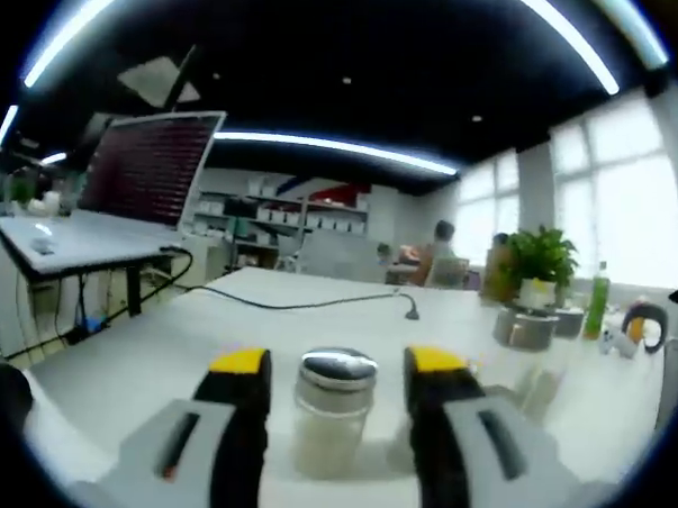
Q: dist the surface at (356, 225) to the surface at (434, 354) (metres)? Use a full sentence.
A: distance from the surface at (356, 225) to the surface at (434, 354) is roughly 5.34 m
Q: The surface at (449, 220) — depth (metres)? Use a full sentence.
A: From the lens, the surface at (449, 220) is about 4.40 m away.
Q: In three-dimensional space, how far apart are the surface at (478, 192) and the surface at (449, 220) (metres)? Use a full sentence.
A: The vector from the surface at (478, 192) to the surface at (449, 220) has a length of 1.04 m.
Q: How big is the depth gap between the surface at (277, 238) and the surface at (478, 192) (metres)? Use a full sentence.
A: Along the optical axis, the surface at (277, 238) lies beyond the surface at (478, 192) by 1.77 m.
